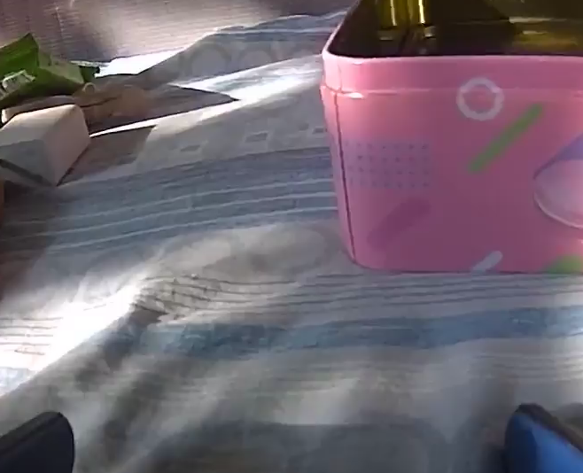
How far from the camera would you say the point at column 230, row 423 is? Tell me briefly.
The point at column 230, row 423 has a depth from the camera of 165mm.

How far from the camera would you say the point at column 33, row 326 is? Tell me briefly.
The point at column 33, row 326 has a depth from the camera of 217mm.

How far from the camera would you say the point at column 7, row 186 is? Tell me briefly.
The point at column 7, row 186 has a depth from the camera of 322mm.

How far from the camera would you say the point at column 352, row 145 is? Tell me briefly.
The point at column 352, row 145 has a depth from the camera of 201mm.

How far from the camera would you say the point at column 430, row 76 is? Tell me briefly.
The point at column 430, row 76 has a depth from the camera of 181mm.

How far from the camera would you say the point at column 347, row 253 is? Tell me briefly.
The point at column 347, row 253 has a depth from the camera of 229mm.

